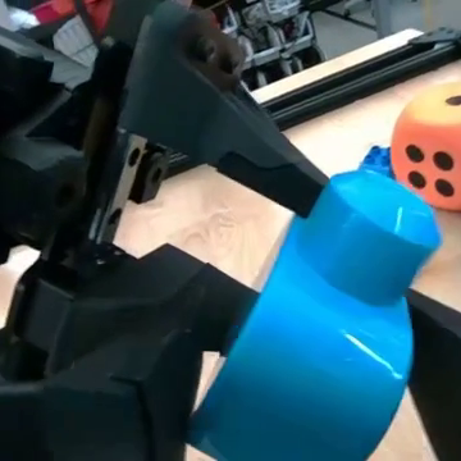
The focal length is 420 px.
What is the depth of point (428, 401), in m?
0.086
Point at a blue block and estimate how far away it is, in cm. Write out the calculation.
Position in the image: (302, 398)
Edges: (260, 297), (407, 372)
Size in the image = sqrt((407 - 260)^2 + (372 - 297)^2) = 165 px
Actual size: about 3.0 cm
Distance = focal length * actual size / size in the image = 420 * 3.0 / 165 = 7.6 cm
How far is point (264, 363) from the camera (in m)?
0.073
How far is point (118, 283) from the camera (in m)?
0.121
